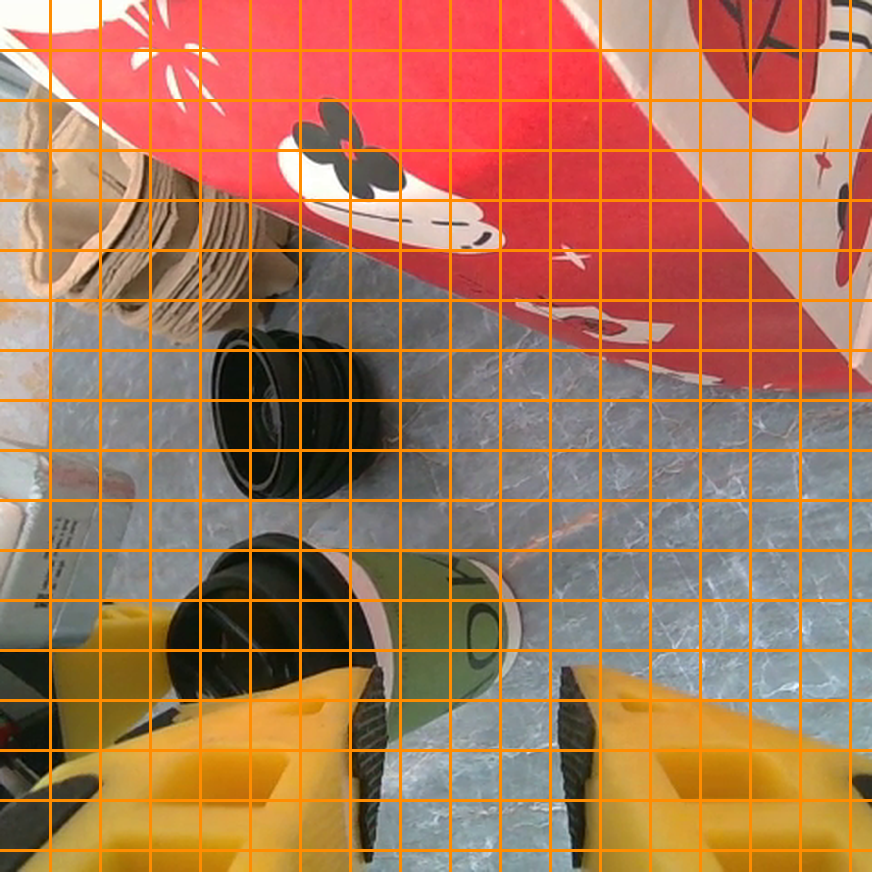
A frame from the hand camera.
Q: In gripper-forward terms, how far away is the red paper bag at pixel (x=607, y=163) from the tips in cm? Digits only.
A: 2.9
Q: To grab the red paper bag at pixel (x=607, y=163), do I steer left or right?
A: right
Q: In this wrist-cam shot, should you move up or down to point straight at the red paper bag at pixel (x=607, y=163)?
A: up
